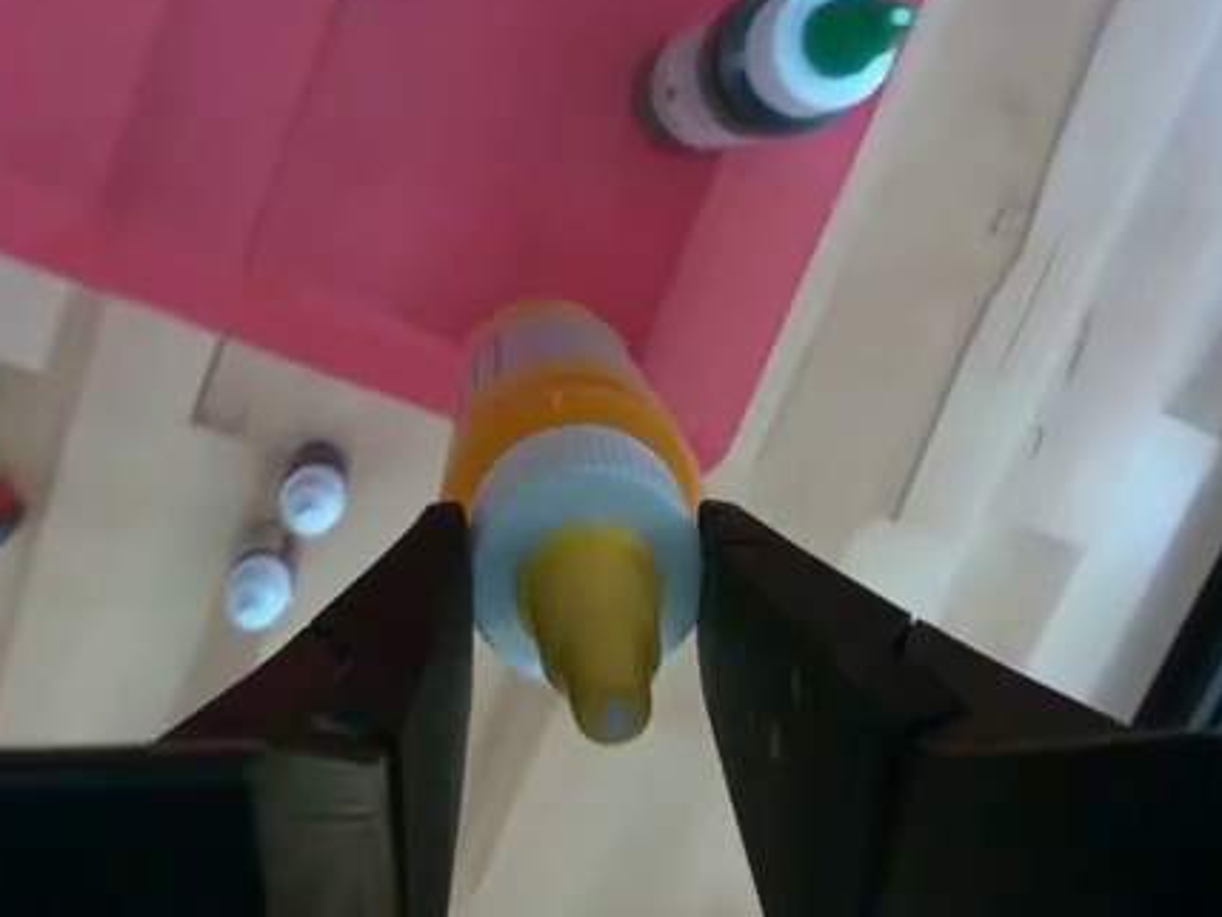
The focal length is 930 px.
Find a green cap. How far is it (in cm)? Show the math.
Pixel: (855, 29)
Opposite edges: (802, 41), (907, 30)
Size in the image = √((907 - 802)² + (41 - 30)²) = 106 px
True size ≈ 2.0 cm
Distance from the camera = focal length × true size / size in the image = 930 × 2.0 / 106 = 17.5 cm
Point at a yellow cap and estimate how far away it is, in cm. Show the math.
Pixel: (589, 572)
Opposite edges: (591, 527), (591, 738)
Size in the image = 738 - 527 = 211 px
True size ≈ 2.1 cm
Distance from the camera = focal length × true size / size in the image = 930 × 2.1 / 211 = 9.3 cm
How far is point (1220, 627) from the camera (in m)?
0.332
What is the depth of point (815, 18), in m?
0.184
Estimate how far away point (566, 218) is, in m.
0.285
